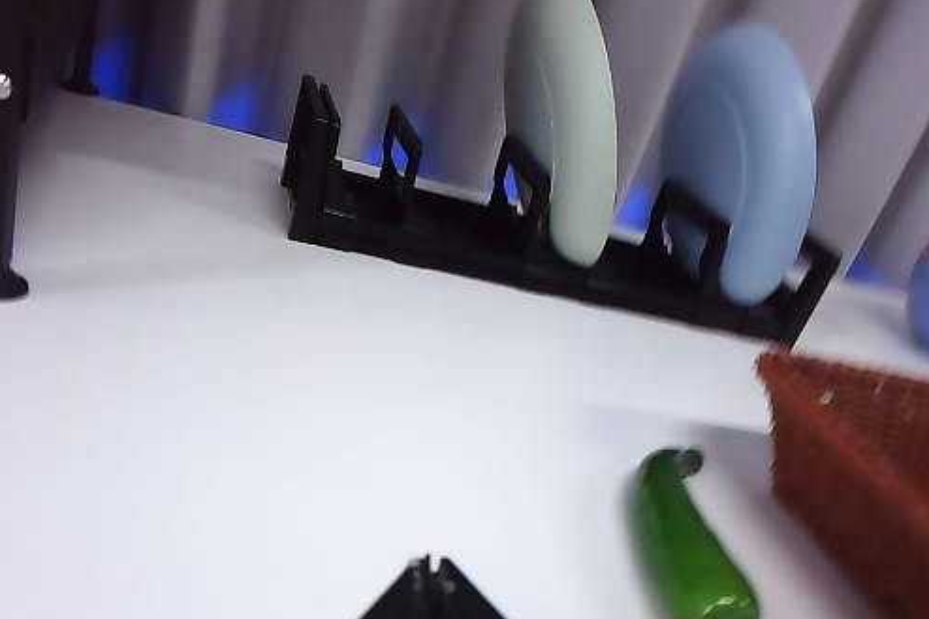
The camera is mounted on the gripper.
What is the forward (approach-axis) distance from the jaw tips to the basket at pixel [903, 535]?
(A) 31.5 cm (B) 19.8 cm
(B)
Would a move to the left bring the gripper in line with the basket?
(A) Yes (B) No
(B)
